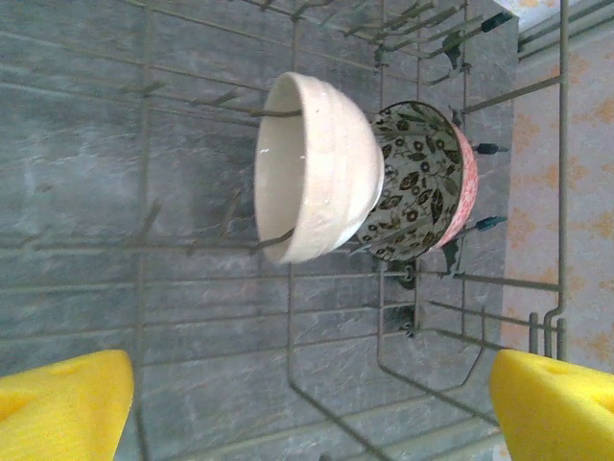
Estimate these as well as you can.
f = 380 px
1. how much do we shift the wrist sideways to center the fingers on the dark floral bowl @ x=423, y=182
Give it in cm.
9.4 centimeters to the right.
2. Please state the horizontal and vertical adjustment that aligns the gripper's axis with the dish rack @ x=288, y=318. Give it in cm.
Go 2.0 centimeters to the left and 14.2 centimeters down.
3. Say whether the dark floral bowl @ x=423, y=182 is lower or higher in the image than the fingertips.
In the image, the dark floral bowl @ x=423, y=182 appears higher than the fingertips.
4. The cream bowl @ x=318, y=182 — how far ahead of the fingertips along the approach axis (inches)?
4.3 inches more.
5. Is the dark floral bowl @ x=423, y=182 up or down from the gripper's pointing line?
You'd move down.
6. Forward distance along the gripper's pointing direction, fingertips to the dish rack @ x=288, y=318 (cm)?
19.2 centimeters ahead.
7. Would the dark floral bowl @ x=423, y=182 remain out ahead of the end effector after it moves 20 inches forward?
No.
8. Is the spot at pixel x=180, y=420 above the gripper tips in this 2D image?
No.
